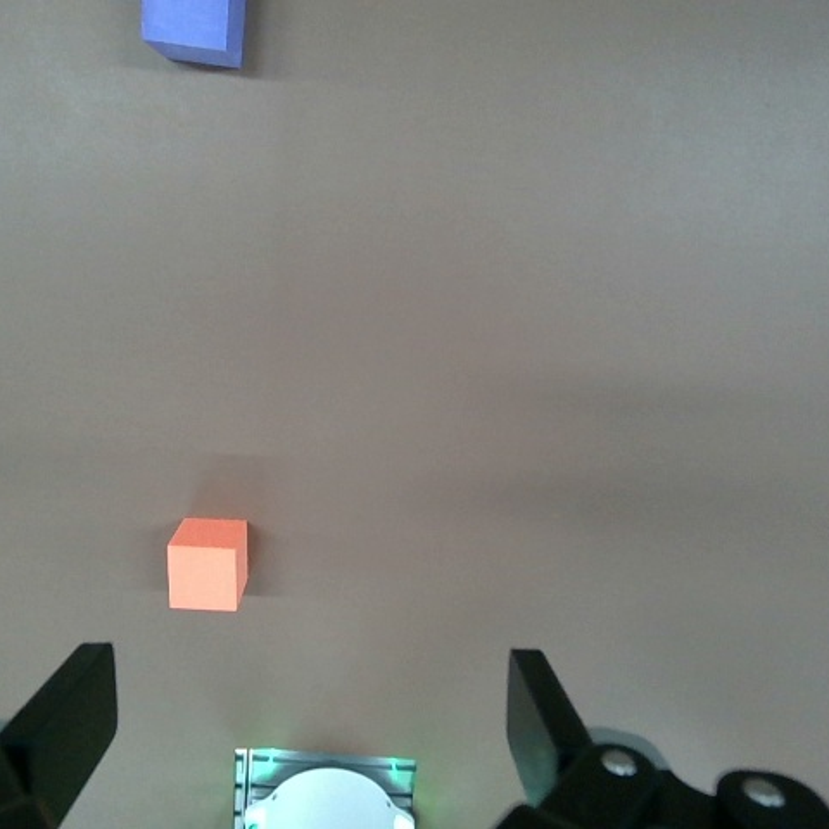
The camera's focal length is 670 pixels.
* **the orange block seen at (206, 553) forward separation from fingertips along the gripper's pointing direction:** 0.413m
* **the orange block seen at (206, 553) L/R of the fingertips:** left
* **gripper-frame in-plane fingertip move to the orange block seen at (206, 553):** 0.122m to the left; 0.108m down
